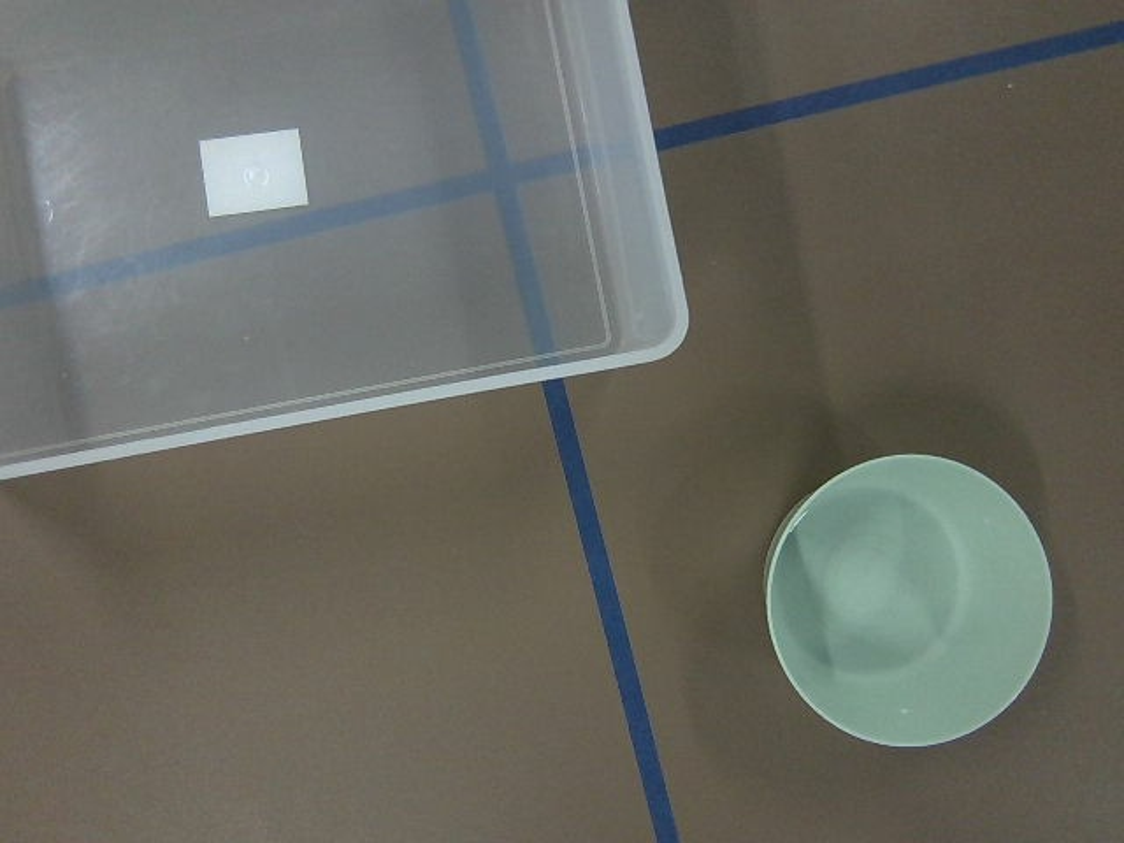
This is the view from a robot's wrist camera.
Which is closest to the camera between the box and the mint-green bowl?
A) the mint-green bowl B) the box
B
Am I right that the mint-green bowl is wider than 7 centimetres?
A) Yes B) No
A
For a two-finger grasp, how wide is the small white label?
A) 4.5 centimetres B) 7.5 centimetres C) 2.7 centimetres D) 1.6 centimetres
A
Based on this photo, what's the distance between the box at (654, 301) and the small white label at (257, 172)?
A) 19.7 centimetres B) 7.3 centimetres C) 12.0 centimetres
A
